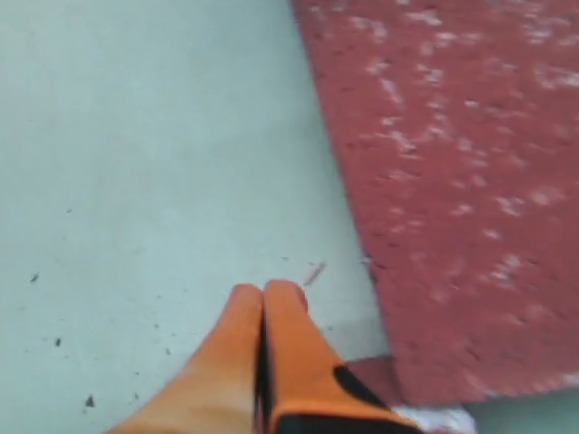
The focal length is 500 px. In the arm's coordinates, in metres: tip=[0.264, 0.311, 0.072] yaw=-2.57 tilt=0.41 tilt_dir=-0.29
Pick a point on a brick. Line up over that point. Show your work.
Brick: pixel (452, 148)
Where the gripper would land: (318, 261)
Offset right in the image ≈ 0.044 m
Offset up in the image ≈ 0.043 m
Image right, in the arm's axes = (cos(yaw), sin(yaw)) = (cos(-2.57), sin(-2.57)) = (-0.841, -0.541)
Image up, in the arm's axes = (-sin(yaw), cos(yaw)) = (0.541, -0.841)
Move = offset right × image right + offset up × image up = 0.044 × (-0.841, -0.541) + 0.043 × (0.541, -0.841) = (-0.014, -0.060) m
Target = tip + move = (0.264, 0.311) + (-0.014, -0.060) = (0.250, 0.251) m
Distance to move = √((-0.014)² + (-0.060)²) = 0.062 m
Already lined up (within 0.02 m)? 0.062 ≥ 0.02, so no
